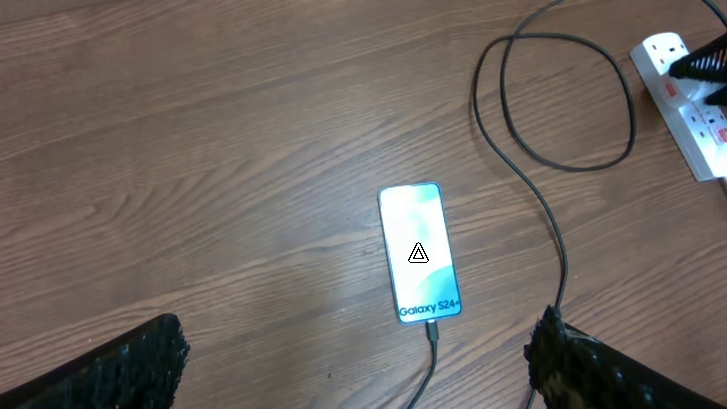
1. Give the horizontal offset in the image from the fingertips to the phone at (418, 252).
64 millimetres to the right
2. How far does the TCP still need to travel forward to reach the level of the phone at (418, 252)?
roughly 295 millimetres
